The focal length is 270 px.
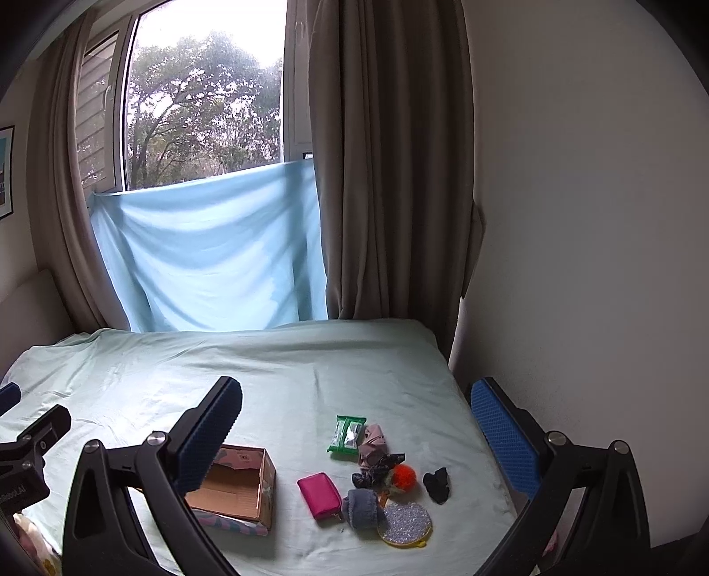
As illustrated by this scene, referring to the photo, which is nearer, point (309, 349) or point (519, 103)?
point (519, 103)

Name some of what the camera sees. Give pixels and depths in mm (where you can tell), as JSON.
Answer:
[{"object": "white wall", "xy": [576, 266], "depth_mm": 447}, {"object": "pink pouch", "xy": [320, 495], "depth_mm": 455}, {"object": "beige cloth", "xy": [372, 443], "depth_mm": 558}, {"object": "black scrunchie", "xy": [437, 484], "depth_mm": 470}, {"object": "green wipes pack", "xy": [347, 433], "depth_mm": 608}, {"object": "glittery round mirror", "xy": [406, 524]}]

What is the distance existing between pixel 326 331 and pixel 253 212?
0.57 m

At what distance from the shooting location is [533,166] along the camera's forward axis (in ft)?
1.74

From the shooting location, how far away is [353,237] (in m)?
0.88

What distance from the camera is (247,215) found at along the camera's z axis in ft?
3.34

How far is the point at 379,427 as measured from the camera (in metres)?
0.61

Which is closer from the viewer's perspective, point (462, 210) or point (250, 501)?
point (250, 501)

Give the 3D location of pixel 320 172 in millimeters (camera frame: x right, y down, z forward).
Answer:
(-107, -423, 808)

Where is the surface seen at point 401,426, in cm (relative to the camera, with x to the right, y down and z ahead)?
(12.4, 31.7, 64.6)

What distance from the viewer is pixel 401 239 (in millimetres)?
958

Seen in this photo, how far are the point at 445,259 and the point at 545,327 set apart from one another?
1.664 feet

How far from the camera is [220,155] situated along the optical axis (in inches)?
36.33

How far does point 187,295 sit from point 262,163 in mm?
713

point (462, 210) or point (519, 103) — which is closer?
point (519, 103)

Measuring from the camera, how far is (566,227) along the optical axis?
0.46 m

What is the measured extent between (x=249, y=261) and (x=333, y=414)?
2.455 feet

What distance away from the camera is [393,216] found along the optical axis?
924 mm
